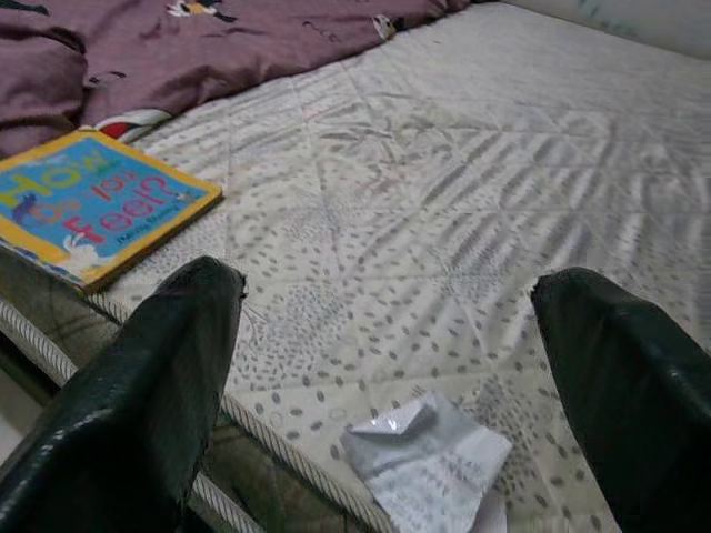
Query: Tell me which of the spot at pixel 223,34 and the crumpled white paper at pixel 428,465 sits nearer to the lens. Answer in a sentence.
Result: Of the two, the spot at pixel 223,34 and the crumpled white paper at pixel 428,465, the one nearest the camera is the crumpled white paper at pixel 428,465.
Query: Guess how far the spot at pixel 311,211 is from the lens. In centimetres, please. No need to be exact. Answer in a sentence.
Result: From where the picture was taken, the spot at pixel 311,211 is about 47 cm away.
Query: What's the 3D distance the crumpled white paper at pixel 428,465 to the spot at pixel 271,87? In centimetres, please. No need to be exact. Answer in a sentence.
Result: The crumpled white paper at pixel 428,465 and the spot at pixel 271,87 sit about 59 cm from each other.
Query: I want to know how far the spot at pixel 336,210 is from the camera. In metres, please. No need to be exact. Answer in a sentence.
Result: From the lens, the spot at pixel 336,210 is about 0.47 m away.
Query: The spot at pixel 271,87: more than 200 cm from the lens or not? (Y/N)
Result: N.
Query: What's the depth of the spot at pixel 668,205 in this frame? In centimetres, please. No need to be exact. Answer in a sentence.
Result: From the viewpoint of this photo, the spot at pixel 668,205 is 58 cm away.
